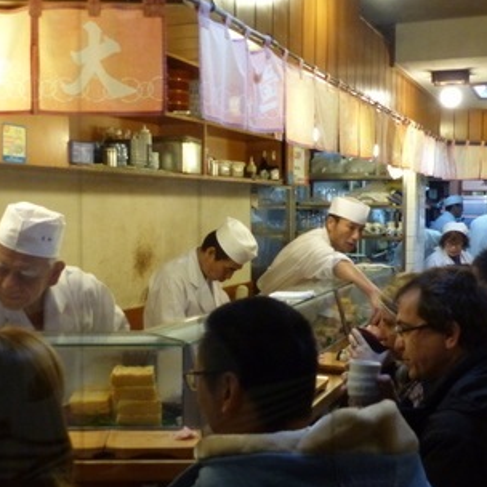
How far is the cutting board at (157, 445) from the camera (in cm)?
187.5
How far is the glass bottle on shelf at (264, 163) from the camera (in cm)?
448.0
